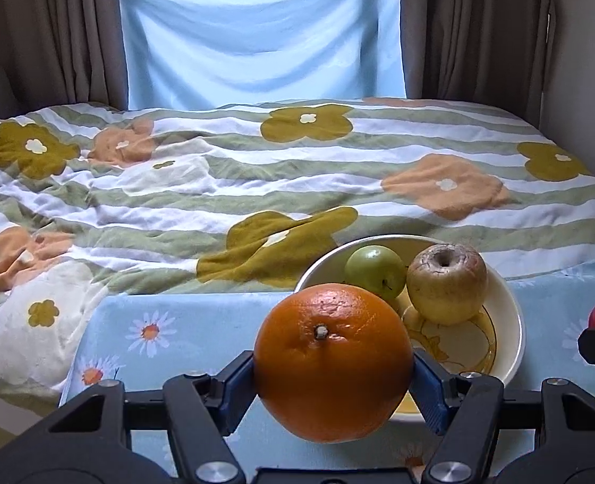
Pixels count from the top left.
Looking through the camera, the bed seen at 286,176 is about 36.8 in away.
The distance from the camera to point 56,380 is 21.6 in.
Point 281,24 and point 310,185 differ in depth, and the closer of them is point 310,185.
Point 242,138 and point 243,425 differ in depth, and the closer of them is point 243,425.
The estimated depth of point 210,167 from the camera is 38.9 in.
